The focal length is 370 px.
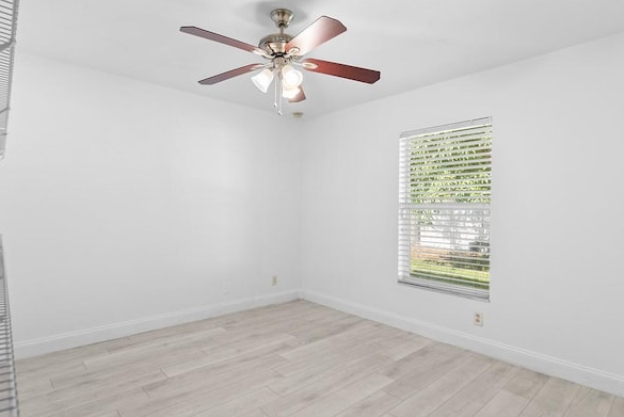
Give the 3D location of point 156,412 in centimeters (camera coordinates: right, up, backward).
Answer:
(-92, -120, -215)

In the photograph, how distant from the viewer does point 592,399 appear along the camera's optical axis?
7.94 feet

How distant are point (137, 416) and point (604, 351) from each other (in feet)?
9.87

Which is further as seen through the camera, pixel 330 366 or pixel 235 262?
pixel 235 262

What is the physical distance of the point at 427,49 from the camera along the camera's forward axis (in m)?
2.72

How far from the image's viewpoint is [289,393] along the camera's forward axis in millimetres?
2412

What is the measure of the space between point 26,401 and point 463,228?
3.43m

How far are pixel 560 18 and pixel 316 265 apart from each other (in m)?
3.33

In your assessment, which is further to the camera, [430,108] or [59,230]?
[430,108]

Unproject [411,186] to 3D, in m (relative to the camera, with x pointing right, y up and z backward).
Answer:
(0.99, 0.22, -3.70)

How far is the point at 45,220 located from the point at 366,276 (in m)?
3.02

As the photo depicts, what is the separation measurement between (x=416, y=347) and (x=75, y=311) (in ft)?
9.58

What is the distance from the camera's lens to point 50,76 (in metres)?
2.90

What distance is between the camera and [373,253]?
3.97m

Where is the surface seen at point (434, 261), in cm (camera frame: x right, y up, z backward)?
(116, -50, -350)

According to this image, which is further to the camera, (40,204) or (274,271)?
(274,271)

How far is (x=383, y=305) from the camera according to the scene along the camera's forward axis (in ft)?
12.6

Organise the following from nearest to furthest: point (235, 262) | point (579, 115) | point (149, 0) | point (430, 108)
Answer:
1. point (149, 0)
2. point (579, 115)
3. point (430, 108)
4. point (235, 262)

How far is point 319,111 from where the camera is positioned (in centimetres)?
439

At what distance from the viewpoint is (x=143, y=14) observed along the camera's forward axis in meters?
2.23

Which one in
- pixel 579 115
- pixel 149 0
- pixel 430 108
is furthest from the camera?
pixel 430 108

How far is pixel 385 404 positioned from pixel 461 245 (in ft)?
5.27

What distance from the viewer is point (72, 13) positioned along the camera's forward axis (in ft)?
7.28
